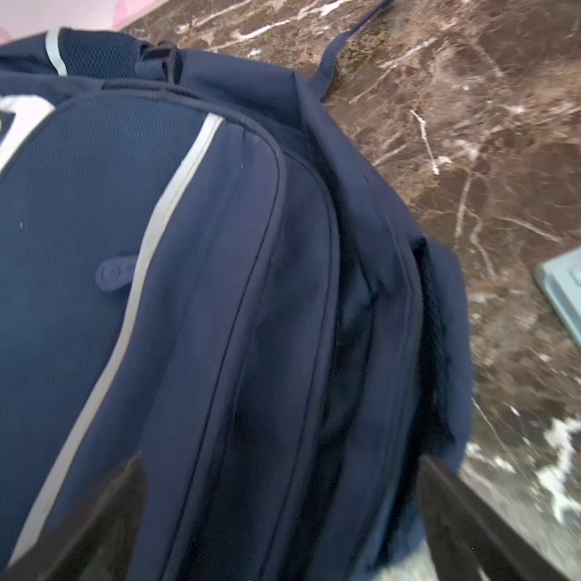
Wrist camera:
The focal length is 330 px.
**Question:** Is the bag seen at (130, 265) inside 0.049 m of the manipulator's finger tips?
1. Yes
2. No
**Answer:** 2.

